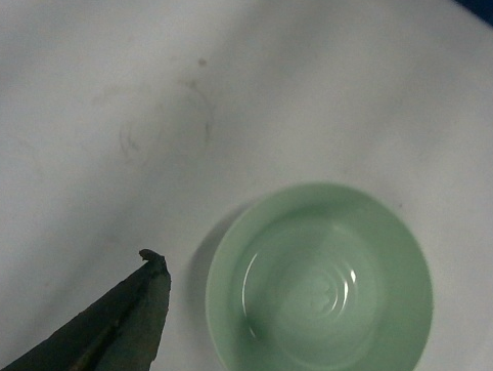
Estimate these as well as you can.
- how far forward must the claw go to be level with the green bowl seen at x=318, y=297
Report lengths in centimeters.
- About 10.6 centimeters
